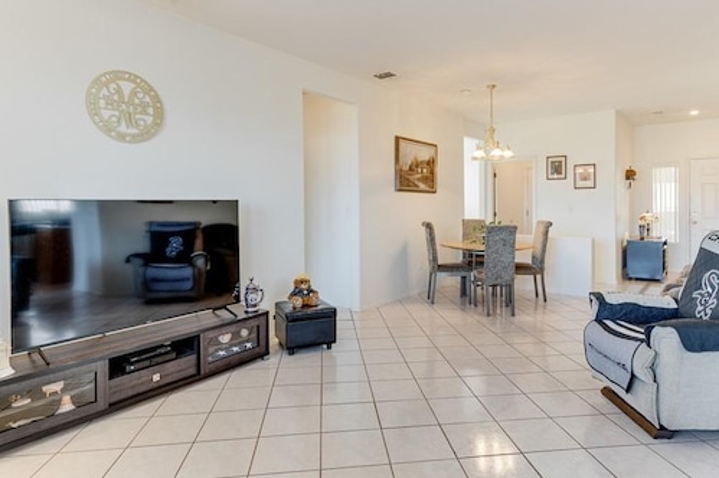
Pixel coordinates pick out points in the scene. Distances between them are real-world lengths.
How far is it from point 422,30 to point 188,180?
85.3 inches

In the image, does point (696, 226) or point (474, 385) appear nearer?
point (474, 385)

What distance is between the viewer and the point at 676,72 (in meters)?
4.39

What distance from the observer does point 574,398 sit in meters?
2.69

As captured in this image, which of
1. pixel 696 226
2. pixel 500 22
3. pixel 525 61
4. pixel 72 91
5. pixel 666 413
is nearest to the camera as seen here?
pixel 666 413

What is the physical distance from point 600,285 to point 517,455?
16.7ft

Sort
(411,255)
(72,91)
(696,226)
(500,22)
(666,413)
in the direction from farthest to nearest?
(696,226)
(411,255)
(500,22)
(72,91)
(666,413)

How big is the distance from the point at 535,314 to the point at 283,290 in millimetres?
2715

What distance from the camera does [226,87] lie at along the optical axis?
139 inches

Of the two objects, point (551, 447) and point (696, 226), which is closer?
point (551, 447)

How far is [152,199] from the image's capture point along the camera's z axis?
9.78 ft

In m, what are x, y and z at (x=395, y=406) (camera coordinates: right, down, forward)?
(0.22, 1.00, 2.66)

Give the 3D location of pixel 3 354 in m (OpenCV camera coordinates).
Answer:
(-1.72, 0.55, 2.23)

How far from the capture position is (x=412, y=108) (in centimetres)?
556

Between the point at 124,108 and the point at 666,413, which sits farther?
the point at 124,108

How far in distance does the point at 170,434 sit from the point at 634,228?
8.11 metres

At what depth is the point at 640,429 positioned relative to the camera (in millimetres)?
2312

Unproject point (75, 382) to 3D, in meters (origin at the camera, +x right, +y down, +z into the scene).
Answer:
(-1.52, 0.77, 2.47)

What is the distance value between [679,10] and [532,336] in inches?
111

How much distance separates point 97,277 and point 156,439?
3.24ft

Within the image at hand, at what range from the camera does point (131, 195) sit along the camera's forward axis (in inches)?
117

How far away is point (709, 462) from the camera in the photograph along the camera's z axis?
6.56ft

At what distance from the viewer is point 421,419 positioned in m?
2.49
